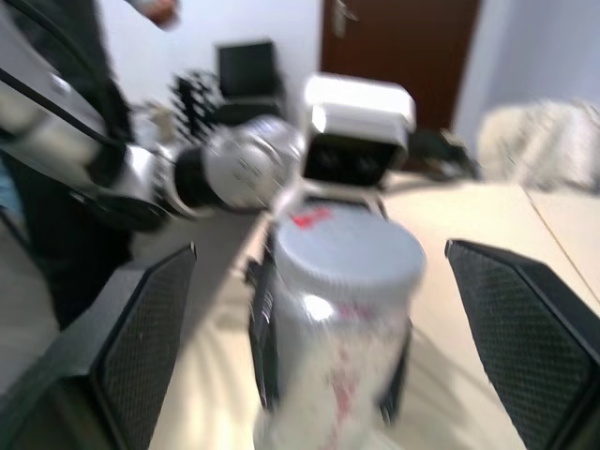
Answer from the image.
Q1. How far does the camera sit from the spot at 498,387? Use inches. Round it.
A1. approximately 3 inches

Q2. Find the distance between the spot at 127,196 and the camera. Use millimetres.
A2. approximately 314 millimetres

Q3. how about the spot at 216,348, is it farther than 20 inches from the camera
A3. no

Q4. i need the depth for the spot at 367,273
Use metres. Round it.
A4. approximately 0.10 metres

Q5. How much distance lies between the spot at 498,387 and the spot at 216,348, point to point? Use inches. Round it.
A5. approximately 12 inches

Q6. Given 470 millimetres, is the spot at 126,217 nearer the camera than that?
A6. yes

